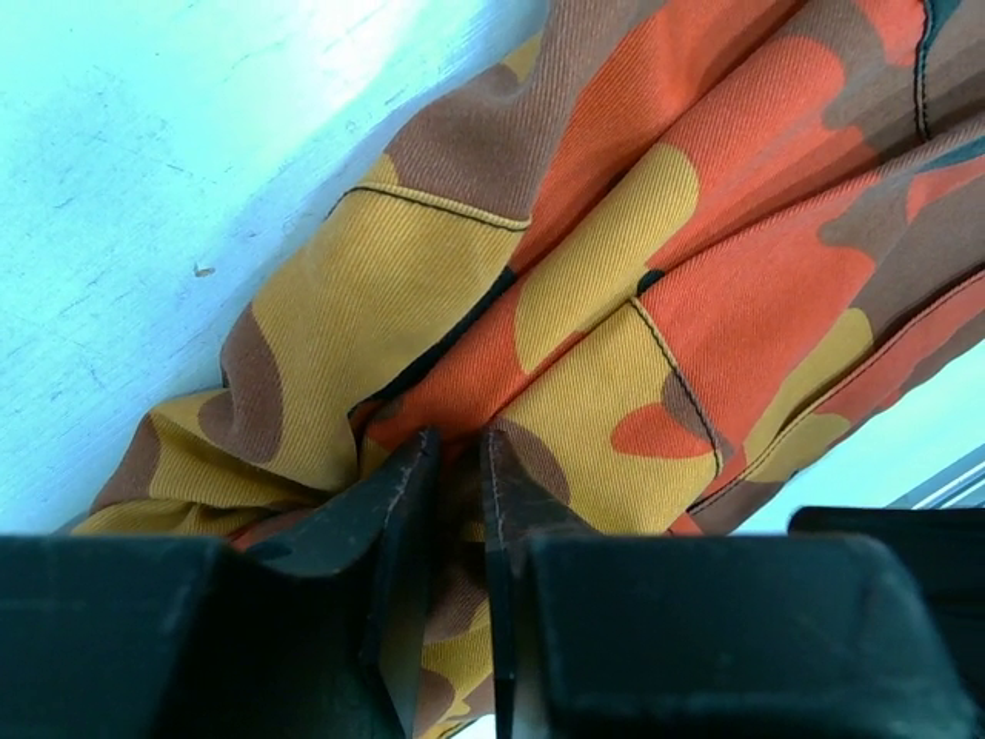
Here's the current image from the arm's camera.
Measured from the fingertips, the cloth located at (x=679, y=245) is 69mm away.
